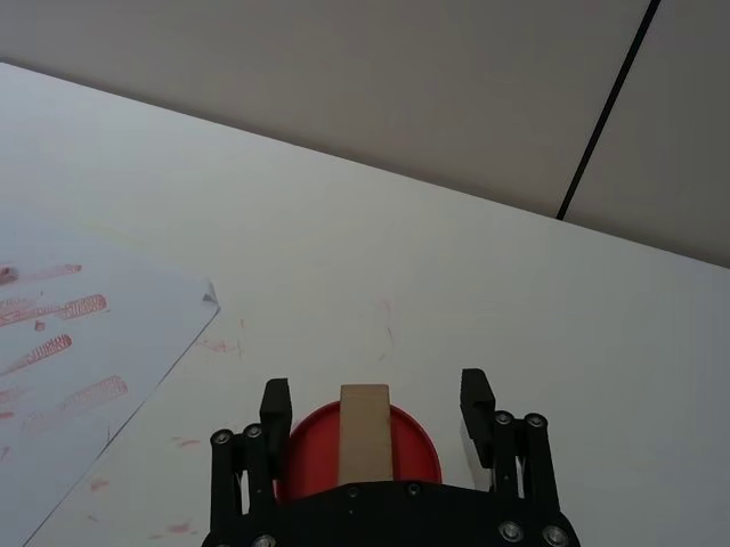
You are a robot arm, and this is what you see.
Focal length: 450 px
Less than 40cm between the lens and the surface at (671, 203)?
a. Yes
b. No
a. Yes
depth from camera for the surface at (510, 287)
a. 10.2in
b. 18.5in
a. 10.2in
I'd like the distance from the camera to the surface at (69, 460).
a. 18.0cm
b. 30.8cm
a. 18.0cm
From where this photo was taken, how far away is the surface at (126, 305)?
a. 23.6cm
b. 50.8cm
a. 23.6cm
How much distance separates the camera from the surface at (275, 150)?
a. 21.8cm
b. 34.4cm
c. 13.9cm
b. 34.4cm
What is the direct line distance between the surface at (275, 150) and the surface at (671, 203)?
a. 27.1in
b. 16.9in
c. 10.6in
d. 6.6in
c. 10.6in
